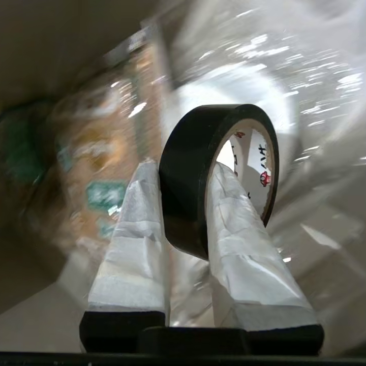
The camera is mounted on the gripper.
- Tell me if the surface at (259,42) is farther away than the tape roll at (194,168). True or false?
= true
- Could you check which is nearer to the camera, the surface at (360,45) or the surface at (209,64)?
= surface at (360,45)
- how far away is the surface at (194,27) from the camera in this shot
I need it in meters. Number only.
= 0.292
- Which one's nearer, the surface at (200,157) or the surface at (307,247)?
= surface at (200,157)
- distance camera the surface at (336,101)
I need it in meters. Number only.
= 0.257
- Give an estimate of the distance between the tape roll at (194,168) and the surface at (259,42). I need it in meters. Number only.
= 0.198
